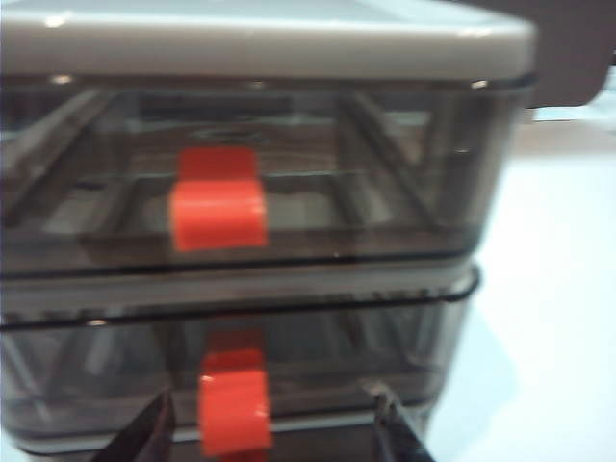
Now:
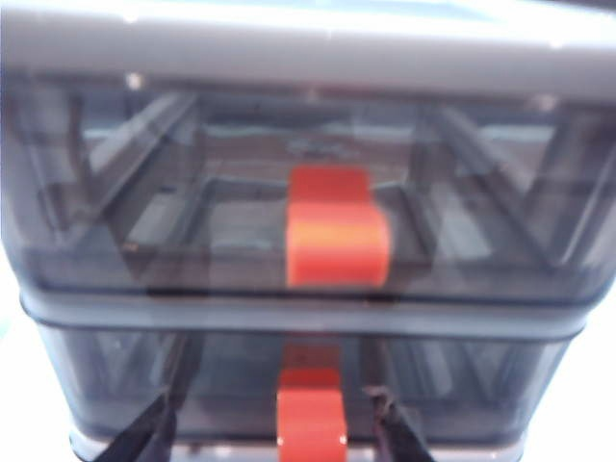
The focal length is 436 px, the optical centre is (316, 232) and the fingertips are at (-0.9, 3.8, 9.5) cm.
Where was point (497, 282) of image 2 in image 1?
[383, 241]
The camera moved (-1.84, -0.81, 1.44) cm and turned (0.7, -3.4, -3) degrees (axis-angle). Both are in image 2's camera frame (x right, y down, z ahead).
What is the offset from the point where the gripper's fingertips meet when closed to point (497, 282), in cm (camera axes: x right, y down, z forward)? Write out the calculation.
Same point in image 1: (383, 241)
Lens distortion: small
With the camera's turn undone = (383, 241) rotated by (-0.7, 3.4, 3) degrees = (409, 251)
Shift in x = 409 − 497 = -88 px
Pixels from centre = 409 − 316 = 93 px
Depth = (focal length × move right − pixels from centre × move ahead) / shift = (436 × (-1.84) − 93 × 1.44) / (-88) = (-802.24 − 133.92) / (-88) = -936.16 / (-88) = 10.6 cm
Right of the camera = (x − centre x) × depth / focal length = (497 − 316) × 10.6 / 436 = 4.4 cm
Down from the camera = (y − centre y) × depth / focal length = (282 − 232) × 10.6 / 436 = 1.2 cm
Offset = (right, down, depth) − fingertips = (4.4, 1.2, 10.6) − (-0.9, 3.8, 9.5) = (5.3, -2.6, 1.1) cm
Would the fingertips close on that exact spot? no
